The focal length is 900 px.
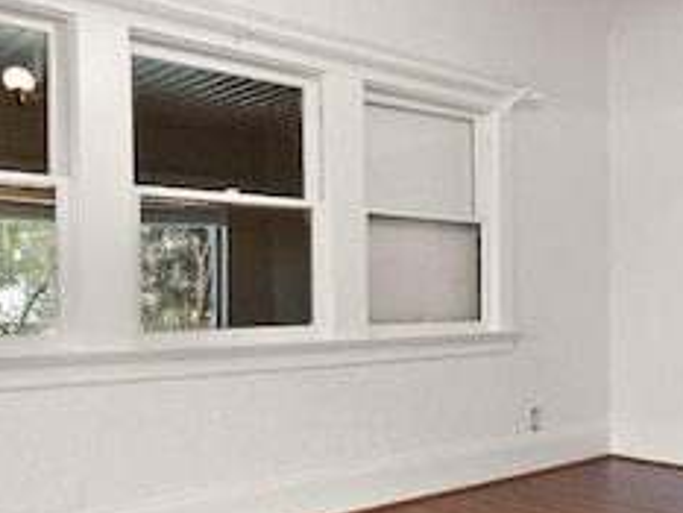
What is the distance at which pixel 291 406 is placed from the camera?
420cm

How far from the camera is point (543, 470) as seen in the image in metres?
5.17

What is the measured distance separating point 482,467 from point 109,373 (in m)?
2.18

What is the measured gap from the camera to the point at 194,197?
4027 millimetres

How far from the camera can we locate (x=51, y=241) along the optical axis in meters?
3.65

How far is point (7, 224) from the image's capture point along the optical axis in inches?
140

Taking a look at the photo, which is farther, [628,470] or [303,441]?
[628,470]

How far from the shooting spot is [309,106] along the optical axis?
443 cm

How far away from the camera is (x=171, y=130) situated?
13.1ft

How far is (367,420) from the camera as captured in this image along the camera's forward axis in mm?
4461

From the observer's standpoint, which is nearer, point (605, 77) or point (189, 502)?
point (189, 502)

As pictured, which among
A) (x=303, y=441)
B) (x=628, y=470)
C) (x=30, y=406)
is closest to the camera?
(x=30, y=406)

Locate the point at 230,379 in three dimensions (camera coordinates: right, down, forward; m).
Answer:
(-0.47, 0.55, 4.02)

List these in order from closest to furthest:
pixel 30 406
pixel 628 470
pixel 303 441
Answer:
1. pixel 30 406
2. pixel 303 441
3. pixel 628 470

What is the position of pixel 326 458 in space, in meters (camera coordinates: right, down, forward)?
(-0.06, 0.97, 4.30)

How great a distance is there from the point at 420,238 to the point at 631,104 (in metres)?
1.80

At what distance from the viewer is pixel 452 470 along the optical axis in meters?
4.75

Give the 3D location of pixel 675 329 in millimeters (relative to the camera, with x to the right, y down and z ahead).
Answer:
(2037, 449, 5272)

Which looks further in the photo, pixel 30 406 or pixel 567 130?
pixel 567 130

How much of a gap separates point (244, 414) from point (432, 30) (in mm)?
2213

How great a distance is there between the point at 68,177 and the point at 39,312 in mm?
532

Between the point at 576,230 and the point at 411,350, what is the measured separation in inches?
59.8

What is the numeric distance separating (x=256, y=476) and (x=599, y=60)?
134 inches
